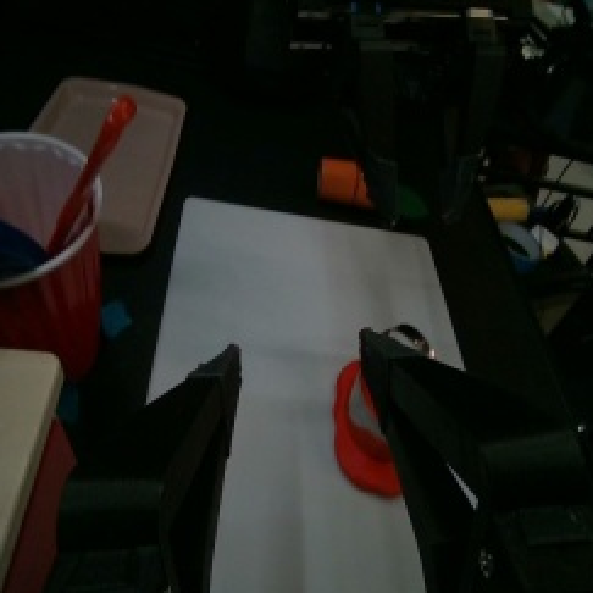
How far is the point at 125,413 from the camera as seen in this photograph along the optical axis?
264 mm

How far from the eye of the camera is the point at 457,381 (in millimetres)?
98

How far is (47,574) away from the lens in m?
0.161

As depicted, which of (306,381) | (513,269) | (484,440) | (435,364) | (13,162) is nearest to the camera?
(484,440)

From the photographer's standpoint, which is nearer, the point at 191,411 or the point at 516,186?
the point at 191,411

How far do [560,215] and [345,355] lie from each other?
699mm

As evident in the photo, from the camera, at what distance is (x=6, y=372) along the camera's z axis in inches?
6.11

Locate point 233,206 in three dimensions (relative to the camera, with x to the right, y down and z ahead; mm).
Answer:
(-66, -70, 396)

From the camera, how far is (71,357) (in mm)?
245

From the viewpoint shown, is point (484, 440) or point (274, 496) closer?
point (484, 440)

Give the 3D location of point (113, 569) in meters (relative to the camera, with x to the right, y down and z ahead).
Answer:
(-0.033, 0.037, 0.067)

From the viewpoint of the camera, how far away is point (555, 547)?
0.221ft

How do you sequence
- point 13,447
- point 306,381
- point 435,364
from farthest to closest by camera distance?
1. point 306,381
2. point 13,447
3. point 435,364

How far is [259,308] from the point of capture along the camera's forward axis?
0.335 m

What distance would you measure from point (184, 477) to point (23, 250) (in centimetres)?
15.4

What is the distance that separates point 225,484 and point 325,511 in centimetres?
6.9

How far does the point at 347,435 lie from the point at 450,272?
8.32 inches

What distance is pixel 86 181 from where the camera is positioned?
0.181 metres

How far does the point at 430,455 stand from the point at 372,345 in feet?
0.107

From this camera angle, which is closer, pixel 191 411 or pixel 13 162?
pixel 191 411

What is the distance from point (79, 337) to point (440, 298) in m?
0.321

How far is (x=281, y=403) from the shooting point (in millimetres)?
292

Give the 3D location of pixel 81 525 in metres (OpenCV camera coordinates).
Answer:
(-0.039, 0.031, 0.068)
